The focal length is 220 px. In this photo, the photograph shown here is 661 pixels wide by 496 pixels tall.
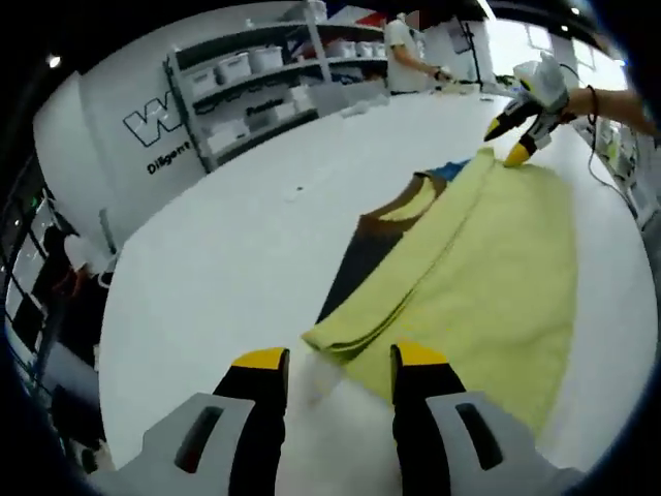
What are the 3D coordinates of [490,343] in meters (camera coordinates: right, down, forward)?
(0.100, 0.062, 0.106)

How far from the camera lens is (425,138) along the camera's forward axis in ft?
1.322

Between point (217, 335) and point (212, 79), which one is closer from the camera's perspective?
point (217, 335)

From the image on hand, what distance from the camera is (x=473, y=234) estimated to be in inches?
6.94

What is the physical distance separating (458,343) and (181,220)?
1.844ft

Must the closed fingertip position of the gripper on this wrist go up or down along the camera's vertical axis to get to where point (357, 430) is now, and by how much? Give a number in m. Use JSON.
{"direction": "down", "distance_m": 0.057}

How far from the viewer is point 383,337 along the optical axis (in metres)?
0.131

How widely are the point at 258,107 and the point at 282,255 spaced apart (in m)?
2.677

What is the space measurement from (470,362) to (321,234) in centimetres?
19.0

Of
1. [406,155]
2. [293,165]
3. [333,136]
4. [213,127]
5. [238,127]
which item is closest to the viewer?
[406,155]

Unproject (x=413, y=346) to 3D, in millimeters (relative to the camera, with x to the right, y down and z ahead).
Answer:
(38, 48, 95)

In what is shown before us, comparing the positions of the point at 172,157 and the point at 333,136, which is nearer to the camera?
the point at 333,136

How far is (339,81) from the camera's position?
8.618ft

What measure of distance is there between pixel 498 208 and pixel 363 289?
0.181 metres

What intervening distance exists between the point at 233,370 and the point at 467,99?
138.4cm

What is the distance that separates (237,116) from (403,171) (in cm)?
250.1

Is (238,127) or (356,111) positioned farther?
(238,127)

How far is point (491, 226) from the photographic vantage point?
0.577 feet

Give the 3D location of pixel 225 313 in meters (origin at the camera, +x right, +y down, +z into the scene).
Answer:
(-0.107, 0.065, 0.189)

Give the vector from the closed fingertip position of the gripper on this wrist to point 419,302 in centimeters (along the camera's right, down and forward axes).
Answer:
(6.2, -1.2, 1.9)

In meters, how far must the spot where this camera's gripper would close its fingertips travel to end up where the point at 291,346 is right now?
0.046

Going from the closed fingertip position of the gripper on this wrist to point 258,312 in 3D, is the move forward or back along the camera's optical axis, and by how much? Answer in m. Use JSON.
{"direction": "forward", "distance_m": 0.057}

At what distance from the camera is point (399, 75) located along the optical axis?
120.6 centimetres

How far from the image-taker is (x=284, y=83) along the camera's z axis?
219.3cm

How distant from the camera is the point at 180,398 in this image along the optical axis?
0.124 m

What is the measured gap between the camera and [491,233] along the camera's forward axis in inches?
6.73

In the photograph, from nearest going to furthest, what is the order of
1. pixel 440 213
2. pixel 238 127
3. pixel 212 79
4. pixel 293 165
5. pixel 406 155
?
pixel 440 213
pixel 406 155
pixel 293 165
pixel 212 79
pixel 238 127
